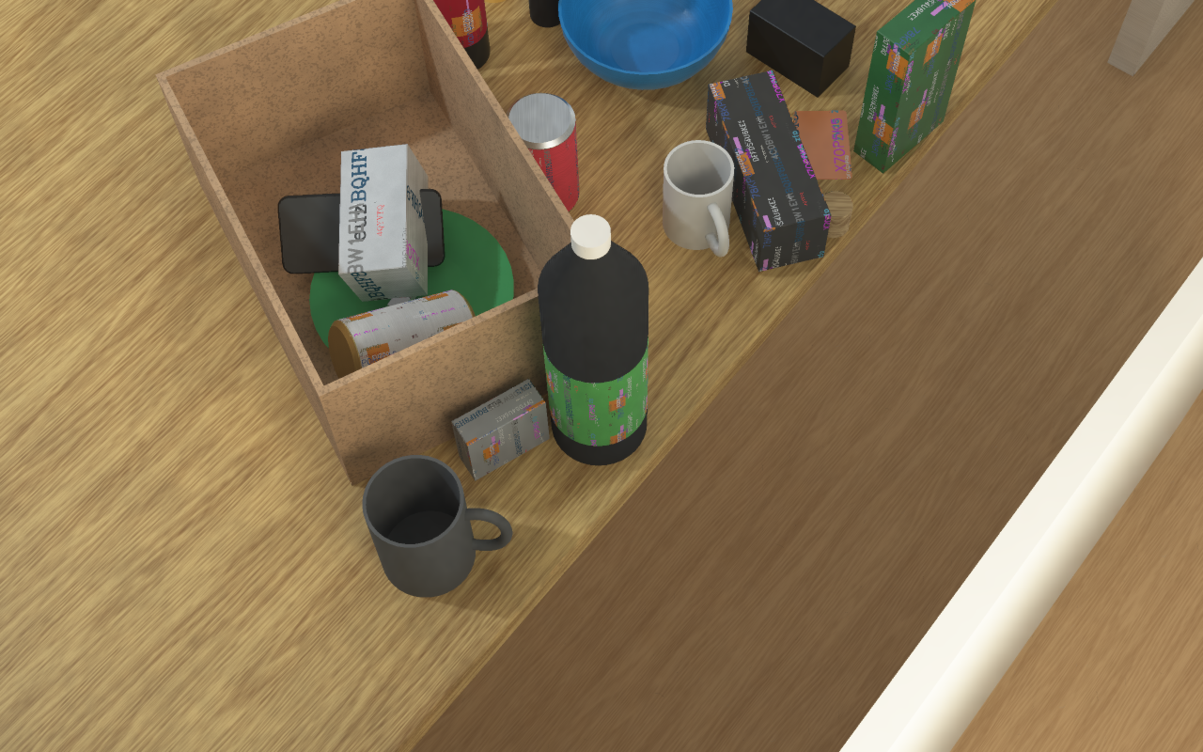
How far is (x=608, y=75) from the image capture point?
1586 millimetres

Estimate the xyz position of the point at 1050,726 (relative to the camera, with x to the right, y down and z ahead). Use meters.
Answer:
(0.636, 0.496, 2.254)

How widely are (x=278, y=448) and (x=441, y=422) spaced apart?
0.157 meters

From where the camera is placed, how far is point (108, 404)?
147.9cm

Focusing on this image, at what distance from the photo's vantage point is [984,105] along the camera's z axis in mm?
2792

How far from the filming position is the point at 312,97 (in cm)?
156.6

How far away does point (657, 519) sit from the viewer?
2.421m

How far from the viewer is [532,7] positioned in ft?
5.488

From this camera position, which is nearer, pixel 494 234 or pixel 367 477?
pixel 367 477

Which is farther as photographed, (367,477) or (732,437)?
(732,437)

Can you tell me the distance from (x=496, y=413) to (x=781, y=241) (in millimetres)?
325

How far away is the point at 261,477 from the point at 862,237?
1468 mm

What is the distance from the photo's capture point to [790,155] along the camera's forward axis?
151.4 centimetres

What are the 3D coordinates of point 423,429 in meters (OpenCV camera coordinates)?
(-0.158, 0.047, 1.414)

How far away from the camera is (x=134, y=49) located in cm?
168.7

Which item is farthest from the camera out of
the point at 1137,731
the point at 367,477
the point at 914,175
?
the point at 914,175

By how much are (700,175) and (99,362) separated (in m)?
0.601
